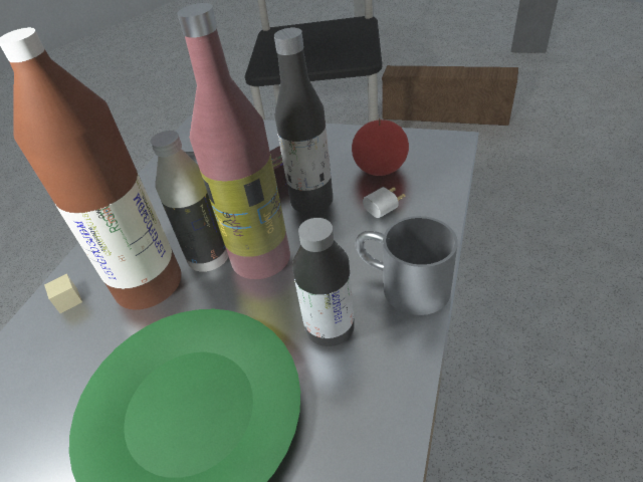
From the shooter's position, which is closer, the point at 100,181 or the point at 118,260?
the point at 100,181

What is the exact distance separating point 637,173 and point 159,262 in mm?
1736

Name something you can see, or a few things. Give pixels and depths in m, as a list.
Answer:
- bottle (89, 175): 0.434 m
- mug (419, 248): 0.552 m

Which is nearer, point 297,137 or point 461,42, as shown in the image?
point 297,137

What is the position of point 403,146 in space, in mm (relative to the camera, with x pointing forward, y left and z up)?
(660, -109, 127)

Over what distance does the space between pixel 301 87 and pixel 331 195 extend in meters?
0.163

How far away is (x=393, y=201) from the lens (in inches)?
24.83

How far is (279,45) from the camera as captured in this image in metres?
0.515

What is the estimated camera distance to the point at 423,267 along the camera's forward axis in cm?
47.2

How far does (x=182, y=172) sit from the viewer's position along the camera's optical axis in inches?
19.99

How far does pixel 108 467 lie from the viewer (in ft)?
1.389

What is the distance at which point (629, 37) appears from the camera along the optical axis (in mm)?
2410

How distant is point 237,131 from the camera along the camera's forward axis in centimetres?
45.0

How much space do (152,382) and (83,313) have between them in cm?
15.0

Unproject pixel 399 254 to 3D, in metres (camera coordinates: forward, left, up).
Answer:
(0.553, -0.087, -0.015)

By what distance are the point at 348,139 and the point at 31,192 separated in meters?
1.811

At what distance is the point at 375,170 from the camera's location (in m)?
0.670

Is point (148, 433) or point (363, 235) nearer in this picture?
point (148, 433)
